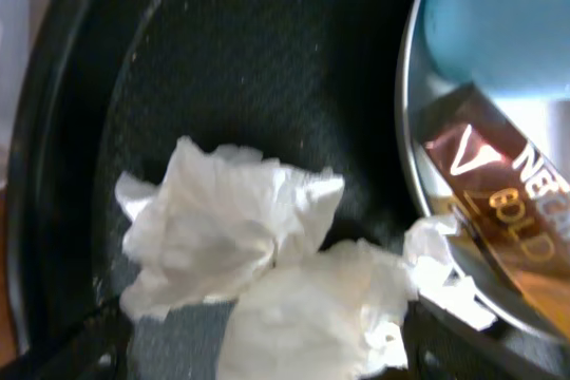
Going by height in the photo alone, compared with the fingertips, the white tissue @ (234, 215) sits higher.
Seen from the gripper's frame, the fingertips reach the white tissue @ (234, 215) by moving 0.9 cm to the left, 2.5 cm up and 0.9 cm forward.
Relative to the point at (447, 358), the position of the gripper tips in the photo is higher.
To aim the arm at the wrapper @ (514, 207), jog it 8.1 cm to the right and 1.8 cm up.
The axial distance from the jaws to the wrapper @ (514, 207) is 2.7 cm.
